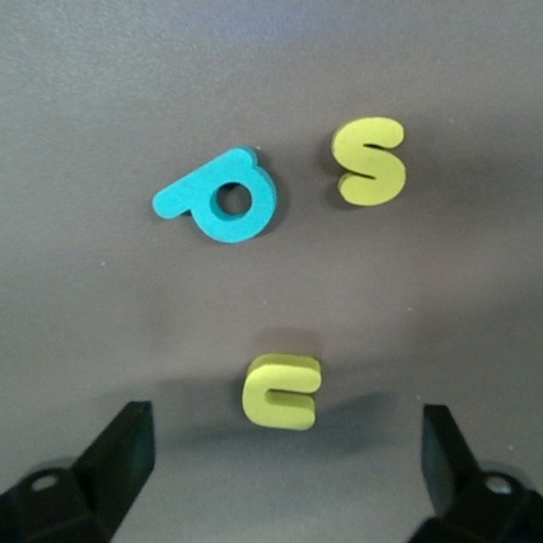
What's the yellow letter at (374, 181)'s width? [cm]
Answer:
1.7 centimetres
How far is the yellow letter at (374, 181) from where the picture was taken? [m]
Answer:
0.140 metres
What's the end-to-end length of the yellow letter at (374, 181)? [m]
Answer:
0.024 metres
